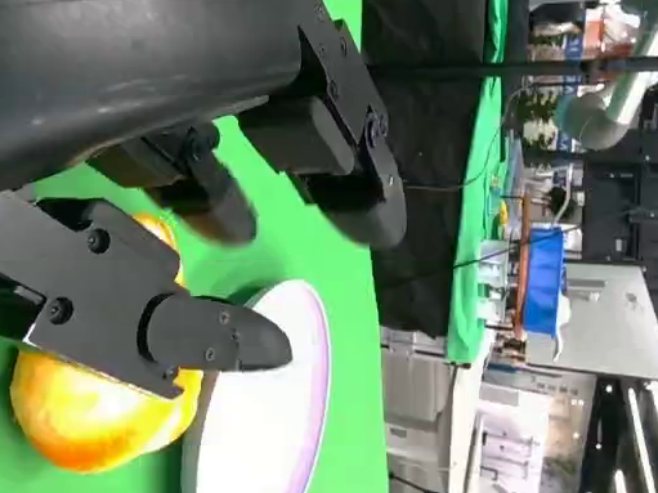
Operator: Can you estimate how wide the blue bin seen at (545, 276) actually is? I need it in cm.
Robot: Approximately 7.1 cm.
